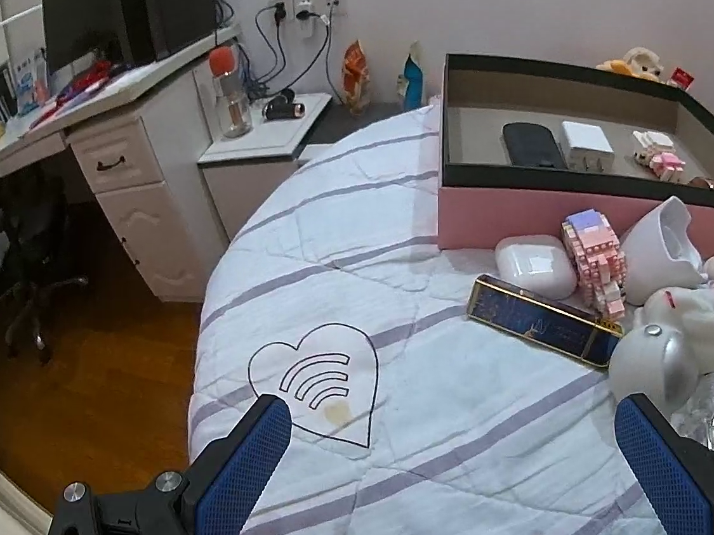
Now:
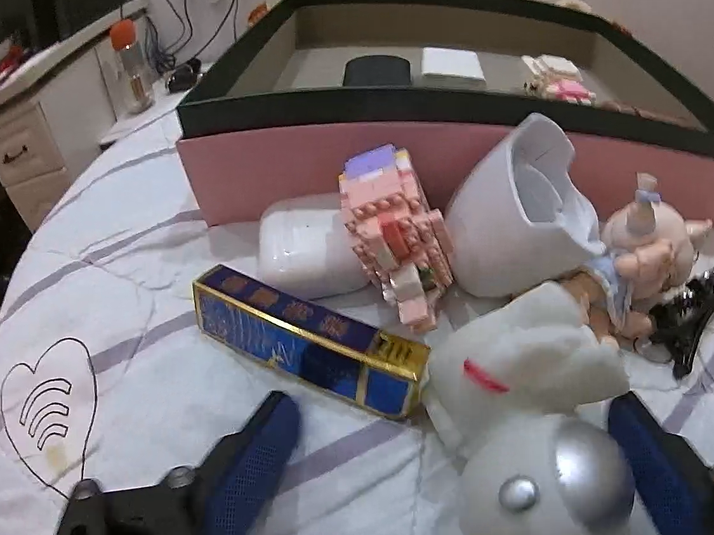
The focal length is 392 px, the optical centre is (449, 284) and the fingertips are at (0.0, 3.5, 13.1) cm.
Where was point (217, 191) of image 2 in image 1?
[458, 225]
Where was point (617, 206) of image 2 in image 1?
[712, 253]
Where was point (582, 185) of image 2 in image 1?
[692, 239]
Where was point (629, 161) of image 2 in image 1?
out of view
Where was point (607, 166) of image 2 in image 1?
[704, 225]
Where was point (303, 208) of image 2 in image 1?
[530, 243]
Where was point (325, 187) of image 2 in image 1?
[538, 230]
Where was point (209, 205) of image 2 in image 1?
[449, 234]
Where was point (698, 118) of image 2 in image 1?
out of view
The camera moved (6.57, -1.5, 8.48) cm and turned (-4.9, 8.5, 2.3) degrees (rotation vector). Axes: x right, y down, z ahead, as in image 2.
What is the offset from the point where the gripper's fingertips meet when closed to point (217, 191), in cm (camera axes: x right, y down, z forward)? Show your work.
Same point in image 1: (458, 225)
Lens distortion: too large to triangulate
Estimated depth ~ 13.8 cm
Right of the camera ~ -9.6 cm
Down from the camera ~ -3.9 cm
Offset = (right, down, depth) - fingertips = (-9.6, -3.9, 13.8) - (0.0, 3.5, 13.1) = (-9.6, -7.4, 0.7) cm
Between the fingers? no
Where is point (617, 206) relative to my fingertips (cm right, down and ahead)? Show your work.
Same point in image 1: (712, 253)
Lens distortion: too large to triangulate
Estimated depth ~ 17.6 cm
Right of the camera ~ 8.2 cm
Down from the camera ~ -3.8 cm
Offset = (right, down, depth) - fingertips = (8.2, -3.8, 17.6) - (0.0, 3.5, 13.1) = (8.2, -7.3, 4.5) cm
Between the fingers? no
